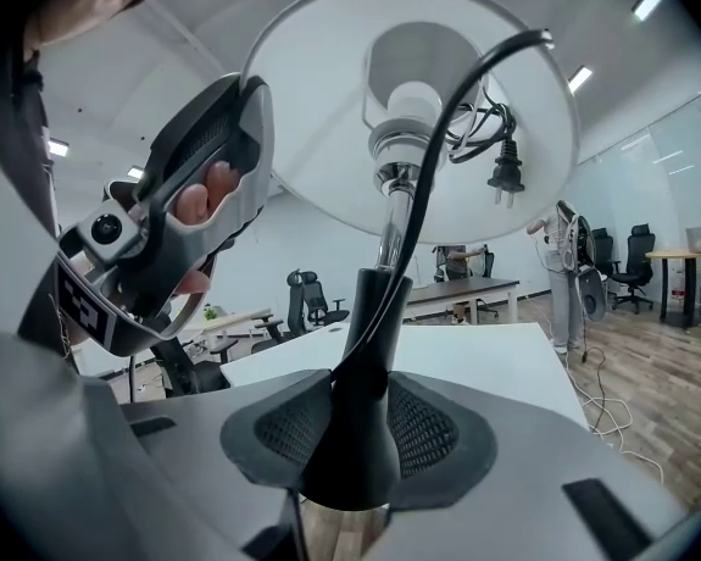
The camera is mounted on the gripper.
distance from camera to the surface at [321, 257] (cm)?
Relative to the camera, the surface at [321, 257] sits at a depth of 365.2 centimeters.

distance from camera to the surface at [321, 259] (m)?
The surface at [321, 259] appears at a camera distance of 3.651 meters.

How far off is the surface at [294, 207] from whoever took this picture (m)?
Relative to the camera, the surface at [294, 207] sits at a depth of 3.766 meters.

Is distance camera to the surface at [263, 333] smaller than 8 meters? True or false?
True.

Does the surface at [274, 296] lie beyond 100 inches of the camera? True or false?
True.

